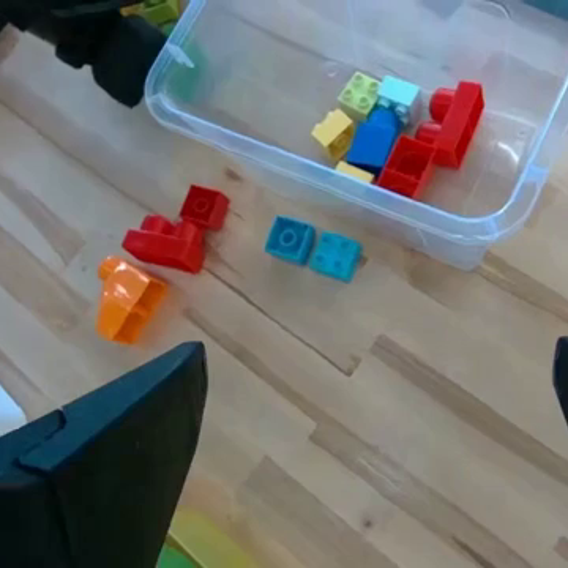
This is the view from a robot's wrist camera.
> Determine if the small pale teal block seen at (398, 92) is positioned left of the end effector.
no
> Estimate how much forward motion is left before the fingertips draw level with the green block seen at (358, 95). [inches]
roughly 14.7 in
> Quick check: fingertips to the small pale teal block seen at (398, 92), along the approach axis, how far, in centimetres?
roughly 35.6 cm
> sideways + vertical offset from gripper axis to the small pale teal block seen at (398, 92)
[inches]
1.3 in right; 2.2 in up
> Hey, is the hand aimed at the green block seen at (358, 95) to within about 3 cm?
no
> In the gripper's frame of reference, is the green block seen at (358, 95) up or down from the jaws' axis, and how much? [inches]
2.1 in up
